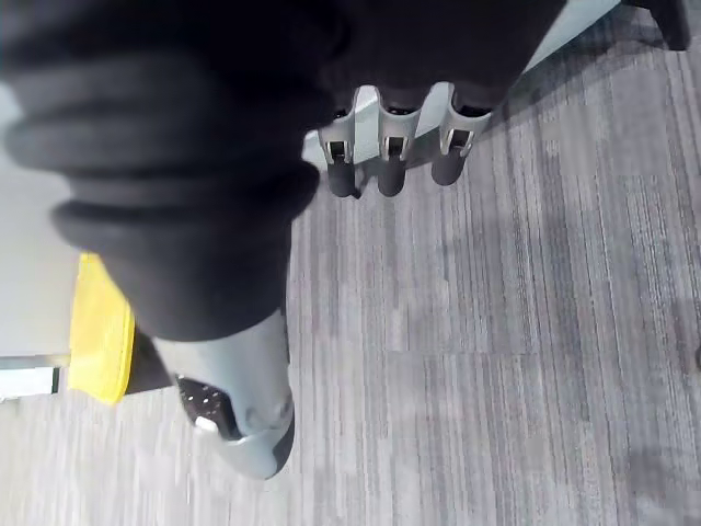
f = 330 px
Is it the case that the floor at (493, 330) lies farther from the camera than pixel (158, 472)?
no
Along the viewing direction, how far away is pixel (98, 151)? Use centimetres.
around 4.0 centimetres
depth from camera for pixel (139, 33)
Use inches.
around 1.3 inches
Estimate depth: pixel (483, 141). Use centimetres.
around 68.3 centimetres
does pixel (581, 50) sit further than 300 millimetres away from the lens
yes
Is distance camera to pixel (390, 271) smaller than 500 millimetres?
no
